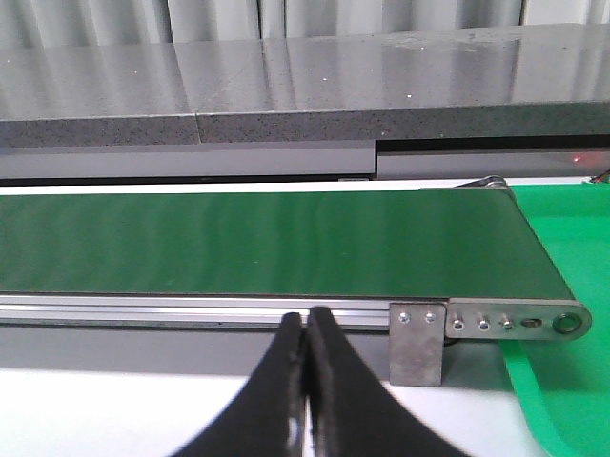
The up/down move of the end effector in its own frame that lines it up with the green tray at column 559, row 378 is 137 millimeters down.
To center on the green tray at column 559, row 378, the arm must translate right.
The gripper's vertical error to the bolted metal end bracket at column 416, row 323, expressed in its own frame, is 92 millimeters down.
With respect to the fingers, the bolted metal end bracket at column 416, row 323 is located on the right.
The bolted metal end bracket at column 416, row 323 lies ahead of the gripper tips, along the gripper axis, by 152 millimeters.
